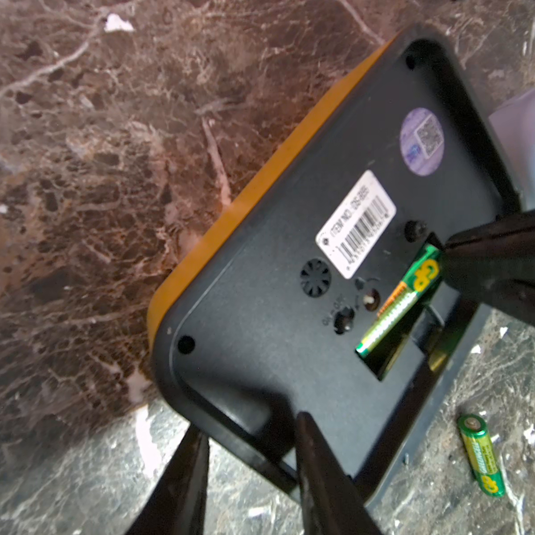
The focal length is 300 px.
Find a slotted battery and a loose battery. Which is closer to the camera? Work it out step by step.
Slotted battery: at (400, 302), depth ≈ 10.8 cm
Loose battery: at (480, 455), depth ≈ 17.5 cm
Comparison: 10.8 < 17.5
Closer to the camera: slotted battery
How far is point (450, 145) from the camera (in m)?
0.114
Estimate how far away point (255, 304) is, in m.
0.086
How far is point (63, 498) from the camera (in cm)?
10.3
